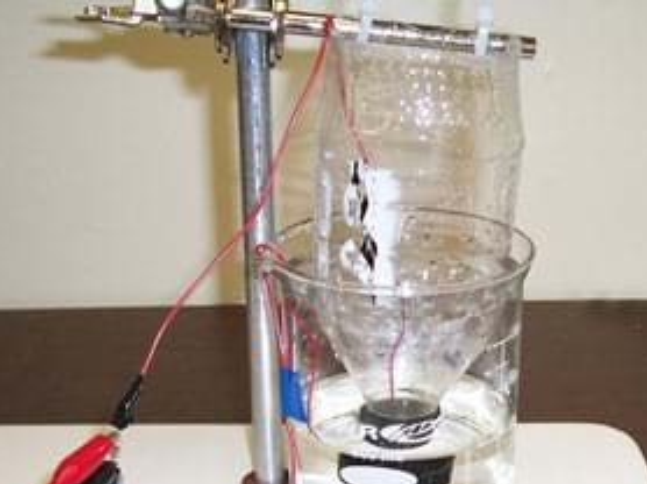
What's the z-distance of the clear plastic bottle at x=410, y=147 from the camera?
28.2 inches
